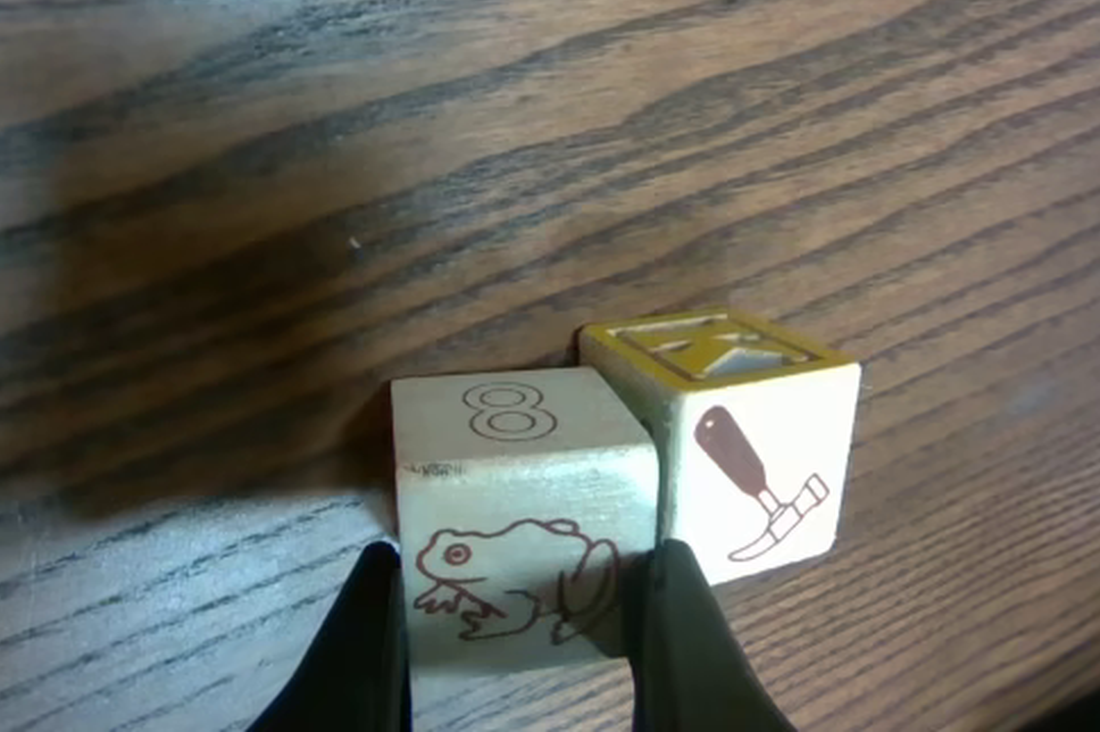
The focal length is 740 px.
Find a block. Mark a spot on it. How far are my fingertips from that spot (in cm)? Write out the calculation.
Where the fingertips would meet: at (504, 586), depth: about 9.5 cm
Block: at (521, 444), depth: about 8.8 cm
Ahead = object depth - fingertip depth = 8.8 - 9.5 = -0.7 cm
Right of the fingertips: about 0.2 cm
Down from the fingertips: about -1.9 cm
Distance = sqrt(ahead^2 + right^2 + down^2) = sqrt((-0.7)^2 + 0.2^2 + (-1.9)^2) = 2.0 cm
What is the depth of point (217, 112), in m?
0.090
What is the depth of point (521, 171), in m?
0.107
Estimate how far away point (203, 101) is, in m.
0.090
